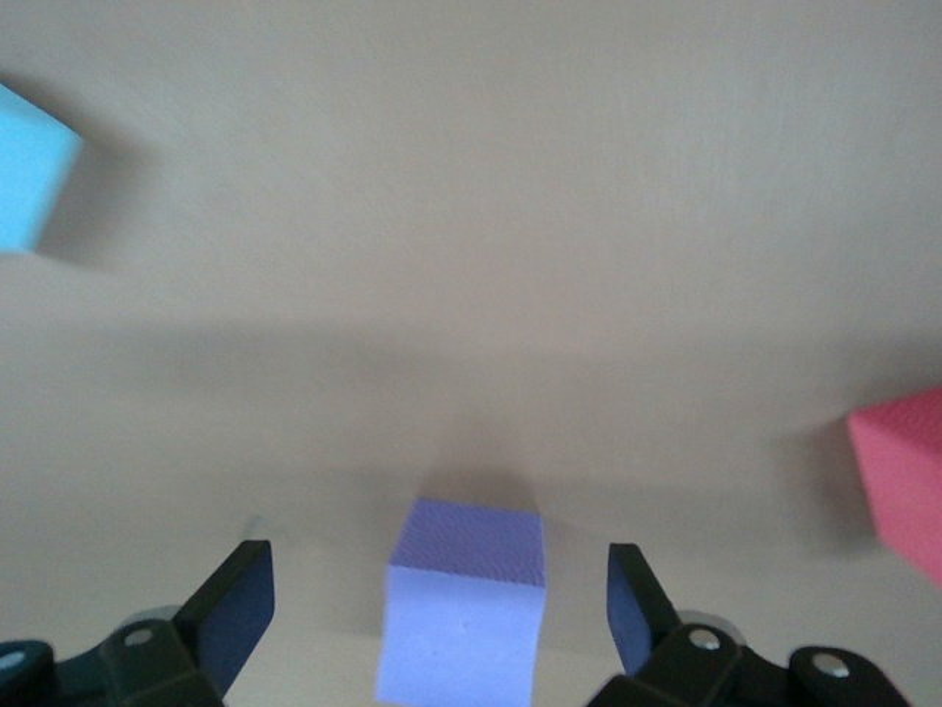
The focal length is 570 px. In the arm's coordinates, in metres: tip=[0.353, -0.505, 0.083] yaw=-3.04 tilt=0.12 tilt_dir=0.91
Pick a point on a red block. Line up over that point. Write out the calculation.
Red block: pixel (902, 472)
Where the gripper would land: (469, 462)
Offset right in the image ≈ 0.165 m
Offset up in the image ≈ 0.009 m
Image right, in the arm's axes = (cos(yaw), sin(yaw)) = (cos(-3.04), sin(-3.04)) = (-0.995, -0.101)
Image up, in the arm's axes = (-sin(yaw), cos(yaw)) = (0.101, -0.995)
Move = offset right × image right + offset up × image up = 0.165 × (-0.995, -0.101) + 0.009 × (0.101, -0.995) = (-0.163, -0.026) m
New position = tip + move = (0.353, -0.505) + (-0.163, -0.026) = (0.190, -0.531) m
Length of the move = √((-0.163)² + (-0.026)²) = 0.165 m
Lined up before moving (within 0.02 m)? 0.165 ≥ 0.02, so no
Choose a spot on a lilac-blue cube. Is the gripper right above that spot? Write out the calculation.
Lilac-blue cube: pixel (464, 598)
Where the gripper would land: (469, 462)
Offset right in the image ≈ 0.002 m
Offset up in the image ≈ -0.028 m
Image right, in the arm's axes = (cos(yaw), sin(yaw)) = (cos(-3.04), sin(-3.04)) = (-0.995, -0.101)
Image up, in the arm's axes = (-sin(yaw), cos(yaw)) = (0.101, -0.995)
Move = offset right × image right + offset up × image up = 0.002 × (-0.995, -0.101) + (-0.028) × (0.101, -0.995) = (-0.005, 0.028) m
New position = tip + move = (0.353, -0.505) + (-0.005, 0.028) = (0.348, -0.477) m
Length of the move = √((-0.005)² + 0.028²) = 0.028 m
Lined up (within 0.02 m)? 0.028 ≥ 0.02, so no
